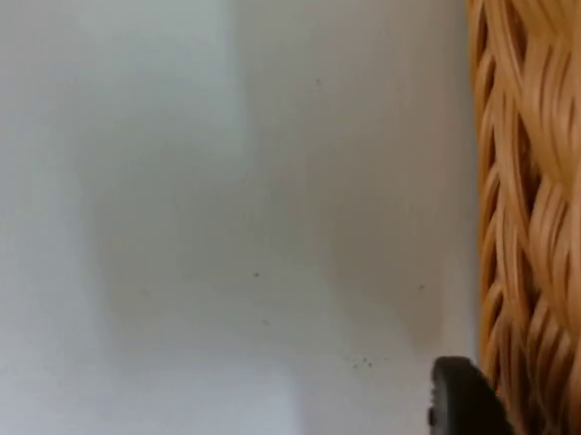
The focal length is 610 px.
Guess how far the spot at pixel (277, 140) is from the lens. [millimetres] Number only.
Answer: 117
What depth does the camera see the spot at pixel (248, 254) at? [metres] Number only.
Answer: 0.119
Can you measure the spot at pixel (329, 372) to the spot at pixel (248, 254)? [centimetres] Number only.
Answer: 3.2
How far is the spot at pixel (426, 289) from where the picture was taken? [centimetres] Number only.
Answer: 13.0
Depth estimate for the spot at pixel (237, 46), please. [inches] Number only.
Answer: 4.4
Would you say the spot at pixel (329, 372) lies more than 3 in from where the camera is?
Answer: yep
